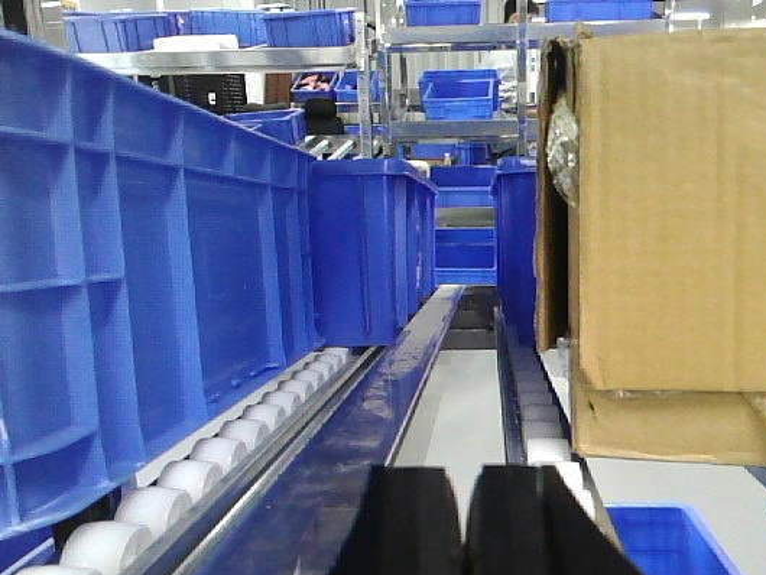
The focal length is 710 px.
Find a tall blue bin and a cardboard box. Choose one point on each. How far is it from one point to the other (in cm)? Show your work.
Tall blue bin: at (132, 276), depth ~ 30.5 cm
Cardboard box: at (737, 233), depth ~ 31.3 cm
Offset in the image plane ~ 26.1 cm
Depth offset = 31.3 - 30.5 = 0.8 cm
Total distance = sqrt(offset in the image plane**2 + depth offset**2) = sqrt(26.1**2 + 0.8**2) = 26.1 cm
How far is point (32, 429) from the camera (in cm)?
24.5
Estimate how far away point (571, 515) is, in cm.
9.5
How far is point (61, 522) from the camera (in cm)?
26.7
